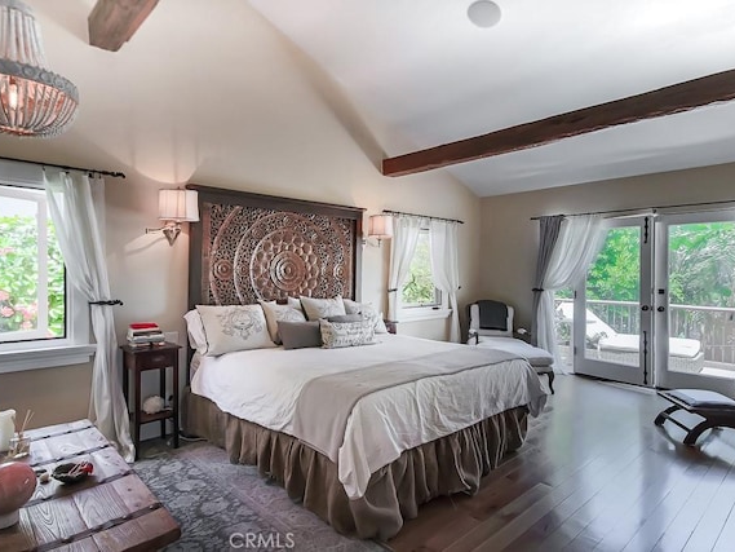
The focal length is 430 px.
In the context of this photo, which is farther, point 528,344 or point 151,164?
point 528,344

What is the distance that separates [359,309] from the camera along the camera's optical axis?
4225mm

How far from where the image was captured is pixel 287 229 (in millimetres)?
4188

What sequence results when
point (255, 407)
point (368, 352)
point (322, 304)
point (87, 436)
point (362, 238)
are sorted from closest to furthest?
1. point (87, 436)
2. point (255, 407)
3. point (368, 352)
4. point (322, 304)
5. point (362, 238)

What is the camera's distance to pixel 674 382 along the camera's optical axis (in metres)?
4.76

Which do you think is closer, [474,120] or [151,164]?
[151,164]

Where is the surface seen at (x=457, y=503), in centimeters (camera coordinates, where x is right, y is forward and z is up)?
(52, 245, -130)

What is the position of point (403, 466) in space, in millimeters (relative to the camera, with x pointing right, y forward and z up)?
(193, 2270, -1008)

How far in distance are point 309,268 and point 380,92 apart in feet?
6.61

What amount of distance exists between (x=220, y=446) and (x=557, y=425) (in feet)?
9.08

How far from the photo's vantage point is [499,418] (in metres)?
2.94

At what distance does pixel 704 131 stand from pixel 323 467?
14.7 feet

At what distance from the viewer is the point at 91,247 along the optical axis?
3.00 metres

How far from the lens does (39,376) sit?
9.53 feet

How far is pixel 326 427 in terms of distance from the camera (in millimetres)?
2208

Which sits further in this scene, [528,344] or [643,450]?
[528,344]

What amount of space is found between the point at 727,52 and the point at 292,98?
359cm

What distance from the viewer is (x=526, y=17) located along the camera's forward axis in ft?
10.6

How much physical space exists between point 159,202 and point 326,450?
7.57 feet

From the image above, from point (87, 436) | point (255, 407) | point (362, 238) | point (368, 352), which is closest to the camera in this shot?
point (87, 436)

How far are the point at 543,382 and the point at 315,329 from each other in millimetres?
3043

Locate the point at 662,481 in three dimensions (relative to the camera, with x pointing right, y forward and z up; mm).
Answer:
(1866, 2676, -1301)

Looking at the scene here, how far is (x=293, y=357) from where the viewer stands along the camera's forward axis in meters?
3.00
